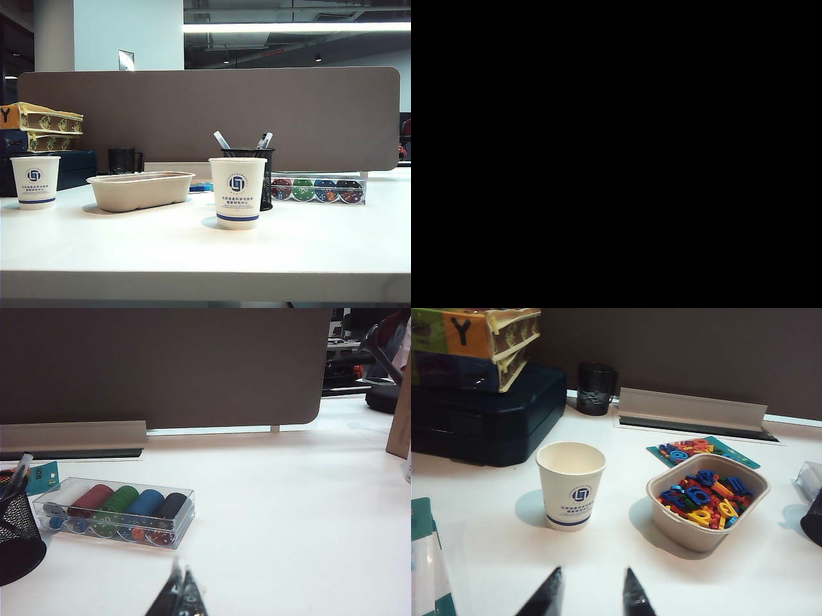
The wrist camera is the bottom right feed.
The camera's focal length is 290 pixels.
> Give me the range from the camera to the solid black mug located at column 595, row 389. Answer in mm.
about 628 mm
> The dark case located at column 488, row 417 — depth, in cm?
about 38.7 cm
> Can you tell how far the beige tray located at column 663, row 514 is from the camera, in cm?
about 33.0 cm
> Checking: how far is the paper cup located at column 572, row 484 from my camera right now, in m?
about 0.293 m
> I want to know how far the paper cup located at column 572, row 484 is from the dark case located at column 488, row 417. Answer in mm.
about 178 mm
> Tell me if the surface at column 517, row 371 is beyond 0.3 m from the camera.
yes
